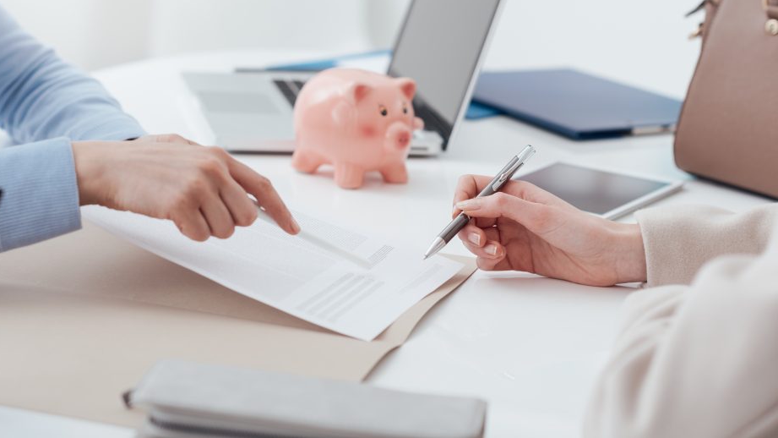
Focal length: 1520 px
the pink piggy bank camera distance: 1.4 metres
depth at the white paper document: 1.2 metres
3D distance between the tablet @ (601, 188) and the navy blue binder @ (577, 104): 0.3 metres
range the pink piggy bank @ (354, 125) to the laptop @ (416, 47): 0.3 metres
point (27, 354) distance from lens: 1.0 metres
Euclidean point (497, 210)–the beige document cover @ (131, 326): 0.3 metres
